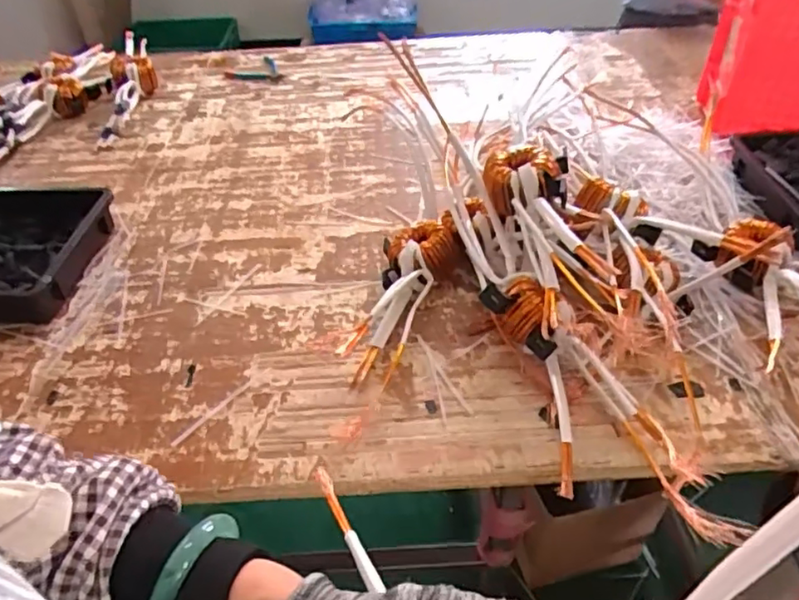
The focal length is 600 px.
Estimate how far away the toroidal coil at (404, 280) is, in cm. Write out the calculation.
Edge pixels: (452, 225), (352, 386)
Actual size ≈ 23.5 cm
Size in pixels = sqrt((452 - 352)^2 + (386 - 225)^2) = 190 px
Depth = focal length * actual size / size in pixels = 600 * 23.5 / 190 = 74.2 cm
